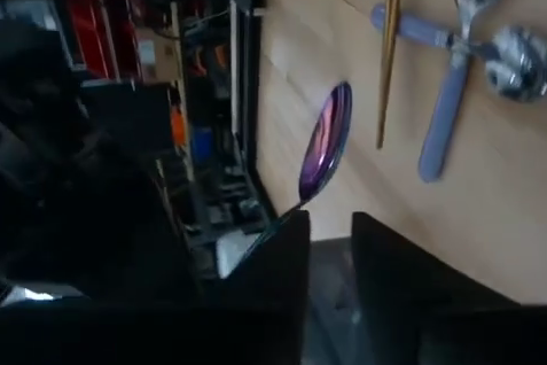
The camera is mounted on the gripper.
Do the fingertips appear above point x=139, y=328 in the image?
Yes.

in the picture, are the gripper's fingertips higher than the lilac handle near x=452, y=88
No.

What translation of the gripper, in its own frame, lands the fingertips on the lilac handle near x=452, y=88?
Right: 82 millimetres, up: 23 millimetres, forward: 135 millimetres.

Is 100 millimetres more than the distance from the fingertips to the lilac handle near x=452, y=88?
No.

